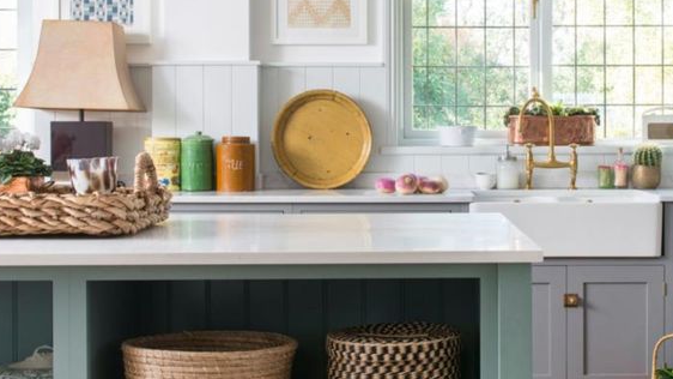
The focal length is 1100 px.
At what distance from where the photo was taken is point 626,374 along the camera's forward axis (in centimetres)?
450

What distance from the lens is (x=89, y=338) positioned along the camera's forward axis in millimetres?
2028

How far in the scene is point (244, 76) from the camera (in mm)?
5082

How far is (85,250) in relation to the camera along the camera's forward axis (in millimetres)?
1983

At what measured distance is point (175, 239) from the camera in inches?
85.6

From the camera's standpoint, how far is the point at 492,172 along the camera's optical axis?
5188 millimetres

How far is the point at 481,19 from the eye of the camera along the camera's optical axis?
5348 mm

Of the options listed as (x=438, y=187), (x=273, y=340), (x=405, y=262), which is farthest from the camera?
(x=438, y=187)

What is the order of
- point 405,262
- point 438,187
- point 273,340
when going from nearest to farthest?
point 405,262 → point 273,340 → point 438,187

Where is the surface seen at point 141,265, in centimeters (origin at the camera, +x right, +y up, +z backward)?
(-34, -13, -196)

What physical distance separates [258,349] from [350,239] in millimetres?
289

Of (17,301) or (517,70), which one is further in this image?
(517,70)

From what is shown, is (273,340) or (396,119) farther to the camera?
(396,119)

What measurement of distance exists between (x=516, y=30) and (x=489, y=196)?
38.9 inches

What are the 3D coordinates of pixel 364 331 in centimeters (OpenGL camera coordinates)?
(6, -30, -229)

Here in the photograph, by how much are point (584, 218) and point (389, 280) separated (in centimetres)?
222

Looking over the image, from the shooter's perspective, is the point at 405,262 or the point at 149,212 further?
the point at 149,212

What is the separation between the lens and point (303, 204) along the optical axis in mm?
4639

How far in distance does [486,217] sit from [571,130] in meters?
2.50

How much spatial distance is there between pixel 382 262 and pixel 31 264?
62cm

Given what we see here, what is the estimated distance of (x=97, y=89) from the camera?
16.2 ft

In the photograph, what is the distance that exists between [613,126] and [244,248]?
3694mm

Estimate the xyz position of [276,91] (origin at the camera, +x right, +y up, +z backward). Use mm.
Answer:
(-283, 460, -5197)
